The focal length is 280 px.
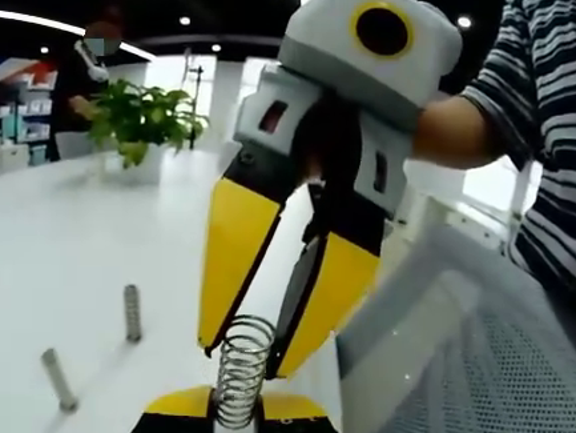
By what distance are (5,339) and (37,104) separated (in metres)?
5.04

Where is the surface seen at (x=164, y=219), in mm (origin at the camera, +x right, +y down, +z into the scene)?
(-246, 1, 526)

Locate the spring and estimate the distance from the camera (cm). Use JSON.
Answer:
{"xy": [240, 372], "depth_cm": 8.3}

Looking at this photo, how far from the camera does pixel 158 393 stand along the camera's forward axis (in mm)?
166

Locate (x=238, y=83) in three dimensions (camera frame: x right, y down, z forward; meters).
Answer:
(-0.768, -2.360, 4.519)

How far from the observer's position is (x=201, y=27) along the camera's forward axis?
147.34 inches

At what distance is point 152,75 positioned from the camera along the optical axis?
14.571 feet

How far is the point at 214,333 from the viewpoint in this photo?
66mm

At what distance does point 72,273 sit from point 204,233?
250 mm

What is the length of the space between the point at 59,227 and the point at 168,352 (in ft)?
1.24

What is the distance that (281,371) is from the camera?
70 mm

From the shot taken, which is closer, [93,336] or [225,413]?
[225,413]

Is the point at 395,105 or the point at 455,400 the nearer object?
the point at 395,105

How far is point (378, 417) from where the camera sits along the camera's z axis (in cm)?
19.9

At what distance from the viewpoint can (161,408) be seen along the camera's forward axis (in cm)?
6.9

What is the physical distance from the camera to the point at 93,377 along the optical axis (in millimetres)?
156

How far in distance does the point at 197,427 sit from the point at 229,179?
0.08 m

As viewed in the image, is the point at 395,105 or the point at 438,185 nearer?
the point at 395,105
